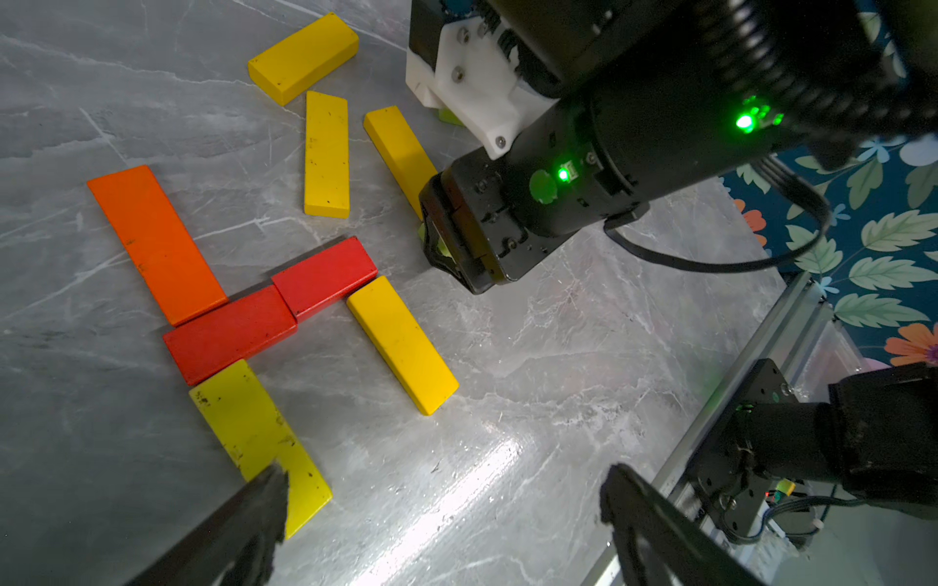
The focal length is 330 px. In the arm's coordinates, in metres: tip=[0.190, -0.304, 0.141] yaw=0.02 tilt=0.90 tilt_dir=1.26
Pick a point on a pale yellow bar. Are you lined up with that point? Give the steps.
Pale yellow bar: pixel (260, 440)
Spot straight below the gripper: (376, 453)
Error right in the picture ~ -0.065 m
Error up in the picture ~ 0.008 m
Picture right, in the arm's axes = (cos(yaw), sin(yaw)) = (cos(0.02), sin(0.02)) = (1.000, 0.020)
Picture up, in the arm's axes = (-sin(yaw), cos(yaw)) = (-0.020, 1.000)
Move = error right * picture right + error up * picture up = -0.065 * (1.000, 0.020) + 0.008 * (-0.020, 1.000) = (-0.065, 0.007) m
Goal = tip + move = (0.190, -0.304) + (-0.065, 0.007) = (0.125, -0.297) m
Distance to move = sqrt((-0.065)**2 + 0.007**2) = 0.065 m
Lined up (within 0.02 m)? 0.065 >= 0.02, so no
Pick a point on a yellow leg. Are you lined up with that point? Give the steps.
Yellow leg: pixel (401, 345)
Spot straight below the gripper: (376, 453)
Error right in the picture ~ 0.009 m
Error up in the picture ~ 0.062 m
Picture right, in the arm's axes = (cos(yaw), sin(yaw)) = (cos(0.02), sin(0.02)) = (1.000, 0.020)
Picture up, in the arm's axes = (-sin(yaw), cos(yaw)) = (-0.020, 1.000)
Move = error right * picture right + error up * picture up = 0.009 * (1.000, 0.020) + 0.062 * (-0.020, 1.000) = (0.008, 0.062) m
Goal = tip + move = (0.190, -0.304) + (0.008, 0.062) = (0.198, -0.242) m
Distance to move = sqrt(0.008**2 + 0.062**2) = 0.063 m
Lined up (within 0.02 m)? 0.063 >= 0.02, so no
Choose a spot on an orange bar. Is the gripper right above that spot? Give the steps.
Orange bar: pixel (152, 242)
Spot straight below the gripper: (376, 453)
Error right in the picture ~ -0.135 m
Error up in the picture ~ 0.105 m
Picture right, in the arm's axes = (cos(yaw), sin(yaw)) = (cos(0.02), sin(0.02)) = (1.000, 0.020)
Picture up, in the arm's axes = (-sin(yaw), cos(yaw)) = (-0.020, 1.000)
Move = error right * picture right + error up * picture up = -0.135 * (1.000, 0.020) + 0.105 * (-0.020, 1.000) = (-0.137, 0.102) m
Goal = tip + move = (0.190, -0.304) + (-0.137, 0.102) = (0.053, -0.202) m
Distance to move = sqrt((-0.137)**2 + 0.102**2) = 0.171 m
Lined up (within 0.02 m)? 0.171 >= 0.02, so no
